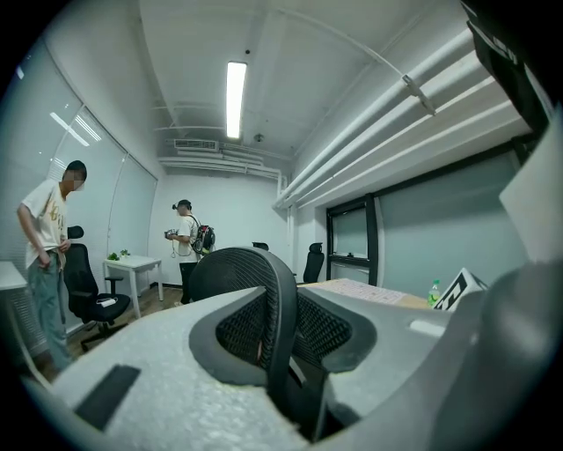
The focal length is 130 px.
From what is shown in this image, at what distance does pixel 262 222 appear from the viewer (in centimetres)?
315.6

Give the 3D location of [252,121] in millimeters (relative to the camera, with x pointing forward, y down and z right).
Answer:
(2151, -1928, -558)

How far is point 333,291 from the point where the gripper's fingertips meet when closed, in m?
1.185

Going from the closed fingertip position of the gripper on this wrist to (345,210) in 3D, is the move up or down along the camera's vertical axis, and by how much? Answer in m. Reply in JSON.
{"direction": "up", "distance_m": 0.252}

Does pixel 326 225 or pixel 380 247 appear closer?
pixel 380 247

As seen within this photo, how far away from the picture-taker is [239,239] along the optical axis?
293.4 cm

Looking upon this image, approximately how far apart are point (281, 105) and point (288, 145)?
3.488 ft

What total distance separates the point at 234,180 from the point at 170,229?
1.867m

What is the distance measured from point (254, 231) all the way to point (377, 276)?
253.3 centimetres

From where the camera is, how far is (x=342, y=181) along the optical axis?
1759mm

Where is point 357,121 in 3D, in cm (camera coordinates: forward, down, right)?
(79.1, -77.2, 57.5)

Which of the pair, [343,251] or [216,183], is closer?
[343,251]

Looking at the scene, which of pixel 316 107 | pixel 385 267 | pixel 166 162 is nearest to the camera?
pixel 385 267

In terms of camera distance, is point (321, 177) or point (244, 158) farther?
point (244, 158)

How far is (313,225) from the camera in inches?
94.28

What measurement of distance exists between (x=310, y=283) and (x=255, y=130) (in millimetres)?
3018

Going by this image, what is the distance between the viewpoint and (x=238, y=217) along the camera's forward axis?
2.995 metres

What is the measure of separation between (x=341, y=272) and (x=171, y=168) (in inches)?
169.17

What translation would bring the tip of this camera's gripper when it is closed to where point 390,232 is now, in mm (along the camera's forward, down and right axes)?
(1223, 65, 1279)

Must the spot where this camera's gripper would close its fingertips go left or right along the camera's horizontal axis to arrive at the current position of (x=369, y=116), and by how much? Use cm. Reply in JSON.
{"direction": "right", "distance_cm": 61.9}

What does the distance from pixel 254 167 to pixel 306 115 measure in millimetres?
1487

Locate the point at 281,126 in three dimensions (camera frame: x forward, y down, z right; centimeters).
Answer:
(231.0, -190.2, -0.6)

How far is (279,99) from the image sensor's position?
1.715 meters

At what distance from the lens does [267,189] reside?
331.8 cm

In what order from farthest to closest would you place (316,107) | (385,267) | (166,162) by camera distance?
1. (166,162)
2. (316,107)
3. (385,267)

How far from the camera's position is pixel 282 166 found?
3.267 meters

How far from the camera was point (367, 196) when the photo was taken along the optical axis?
5.260 ft
